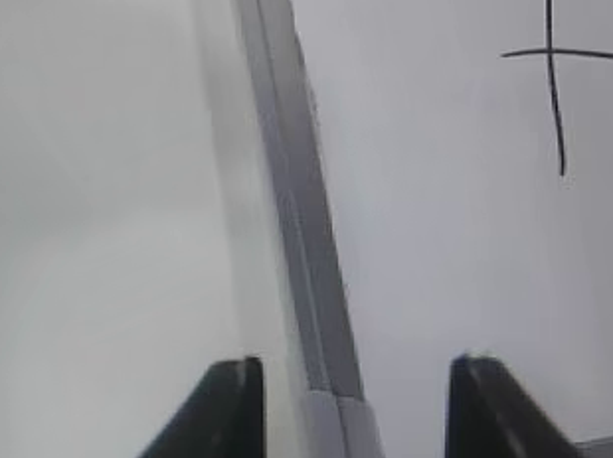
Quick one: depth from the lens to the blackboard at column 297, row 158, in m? 0.320 m.
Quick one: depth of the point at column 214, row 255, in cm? 31.3 cm.
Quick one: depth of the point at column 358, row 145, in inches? 12.7 in.
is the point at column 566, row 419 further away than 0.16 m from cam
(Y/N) Y.
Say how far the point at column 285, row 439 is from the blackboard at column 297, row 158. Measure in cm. 8.9 cm.
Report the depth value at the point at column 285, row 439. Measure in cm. 29.9 cm.
